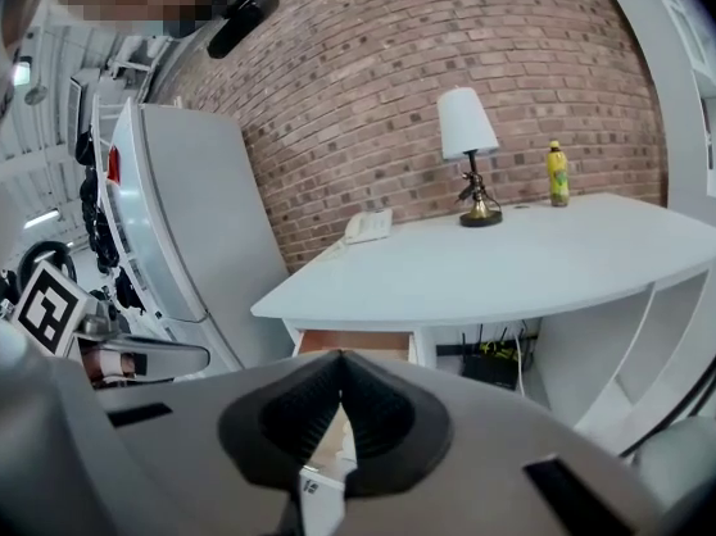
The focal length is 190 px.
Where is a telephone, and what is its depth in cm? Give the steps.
Pixel: (372, 225)
Endpoints: (345, 230), (392, 221)
Apparent span = √((392 − 345)² + (230 − 221)²) = 48 px
Real span ≈ 17.5 cm
Distance from the camera = focal length × real span / apparent span = 190 × 17.5 / 48 = 69.3 cm
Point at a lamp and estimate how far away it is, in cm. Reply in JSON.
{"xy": [466, 130], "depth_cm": 39.4}
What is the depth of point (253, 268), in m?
0.838
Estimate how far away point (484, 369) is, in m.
0.706
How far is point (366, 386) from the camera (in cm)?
8.2
